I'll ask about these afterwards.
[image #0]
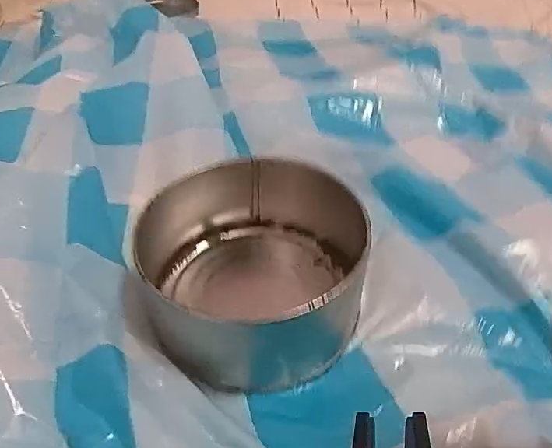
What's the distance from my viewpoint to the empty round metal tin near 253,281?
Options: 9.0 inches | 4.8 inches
9.0 inches
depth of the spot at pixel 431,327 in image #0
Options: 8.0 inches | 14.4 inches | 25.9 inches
8.0 inches
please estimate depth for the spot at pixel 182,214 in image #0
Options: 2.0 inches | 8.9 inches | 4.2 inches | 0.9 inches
8.9 inches
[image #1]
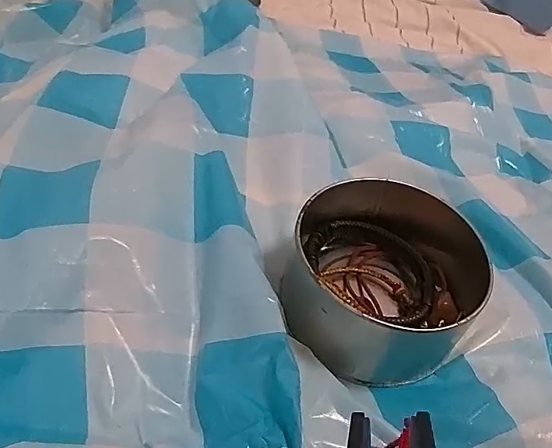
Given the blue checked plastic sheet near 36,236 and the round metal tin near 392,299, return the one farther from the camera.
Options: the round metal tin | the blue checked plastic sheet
the round metal tin
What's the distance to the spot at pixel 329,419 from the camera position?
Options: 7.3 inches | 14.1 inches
7.3 inches
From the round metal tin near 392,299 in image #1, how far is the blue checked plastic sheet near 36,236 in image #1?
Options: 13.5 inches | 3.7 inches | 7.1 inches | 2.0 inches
7.1 inches
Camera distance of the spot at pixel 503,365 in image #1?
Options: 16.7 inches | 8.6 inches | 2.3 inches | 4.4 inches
8.6 inches
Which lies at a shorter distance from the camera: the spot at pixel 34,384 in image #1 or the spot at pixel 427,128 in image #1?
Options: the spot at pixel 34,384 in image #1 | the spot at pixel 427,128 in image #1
the spot at pixel 34,384 in image #1
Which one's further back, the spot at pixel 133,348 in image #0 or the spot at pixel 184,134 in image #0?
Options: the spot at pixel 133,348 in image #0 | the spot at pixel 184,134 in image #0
the spot at pixel 184,134 in image #0
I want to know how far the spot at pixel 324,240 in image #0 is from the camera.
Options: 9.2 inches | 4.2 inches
9.2 inches
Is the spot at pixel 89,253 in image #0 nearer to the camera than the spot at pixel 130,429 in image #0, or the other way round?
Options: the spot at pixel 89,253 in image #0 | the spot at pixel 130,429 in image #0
the spot at pixel 130,429 in image #0
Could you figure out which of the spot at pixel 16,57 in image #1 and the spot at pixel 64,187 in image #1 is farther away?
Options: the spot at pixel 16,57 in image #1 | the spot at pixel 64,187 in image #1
the spot at pixel 16,57 in image #1
